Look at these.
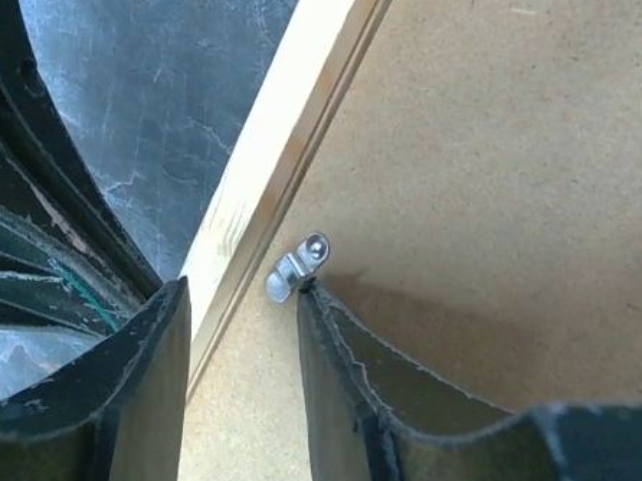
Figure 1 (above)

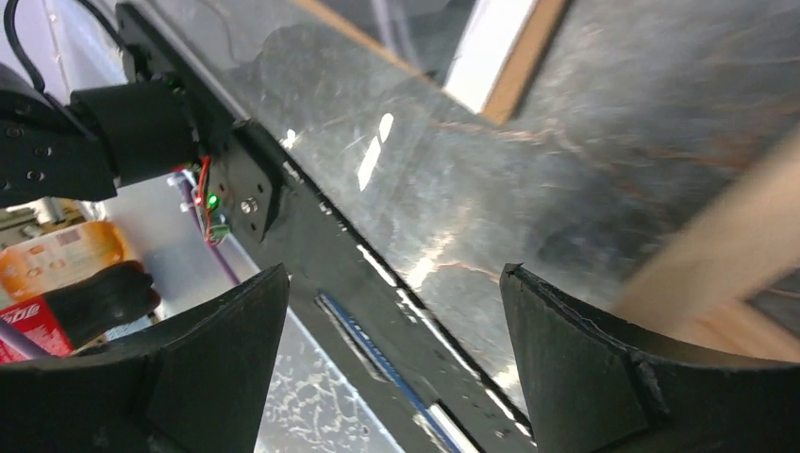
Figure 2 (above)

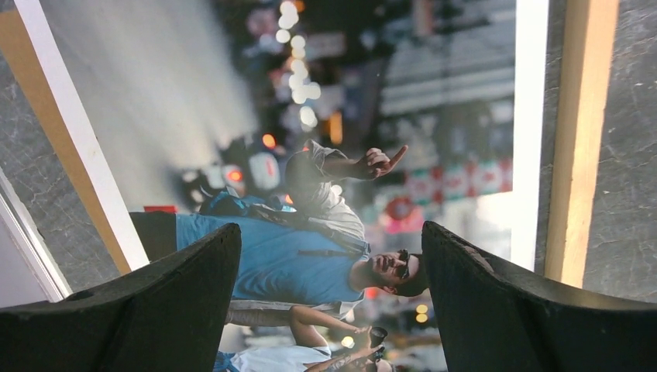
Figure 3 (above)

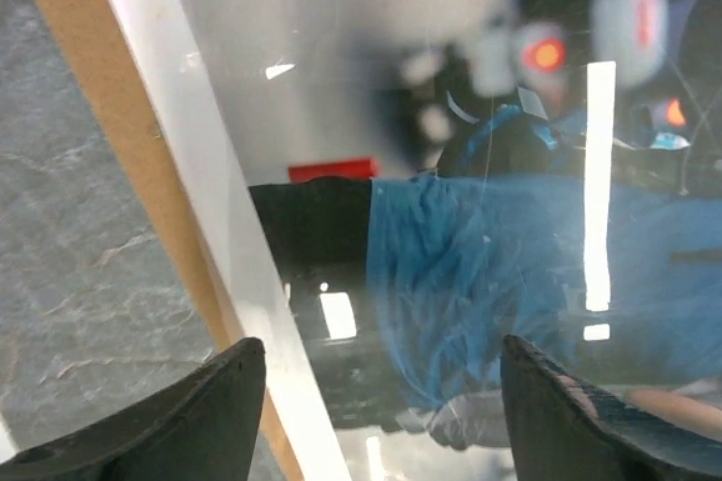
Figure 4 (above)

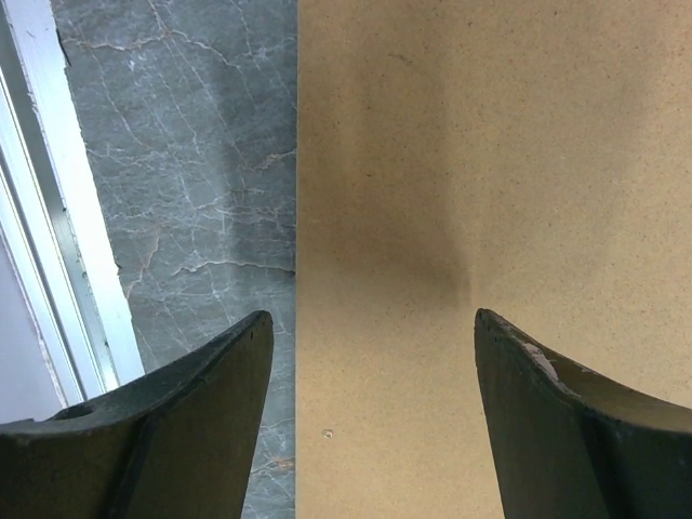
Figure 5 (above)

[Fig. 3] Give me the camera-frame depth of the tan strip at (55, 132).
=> about 0.220 metres
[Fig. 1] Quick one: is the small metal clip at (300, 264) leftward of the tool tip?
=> no
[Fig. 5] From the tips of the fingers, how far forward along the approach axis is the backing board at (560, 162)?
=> about 0.031 metres
